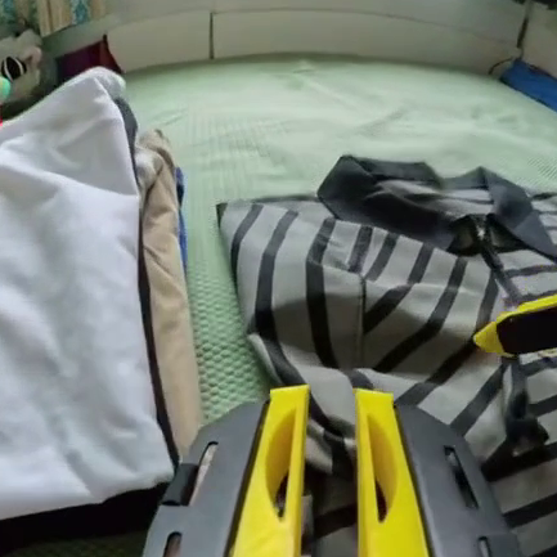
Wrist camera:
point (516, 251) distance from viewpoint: 39 cm
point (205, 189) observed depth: 49 cm
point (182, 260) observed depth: 32 cm
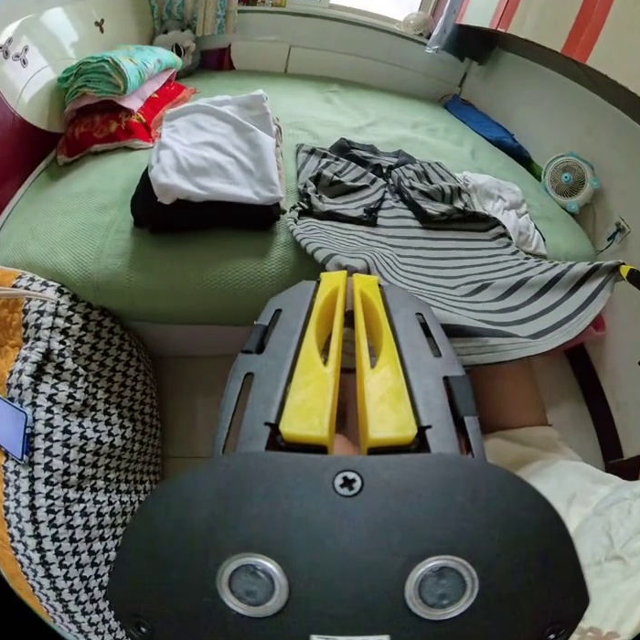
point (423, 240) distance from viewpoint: 58 cm
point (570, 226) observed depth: 79 cm
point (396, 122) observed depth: 101 cm
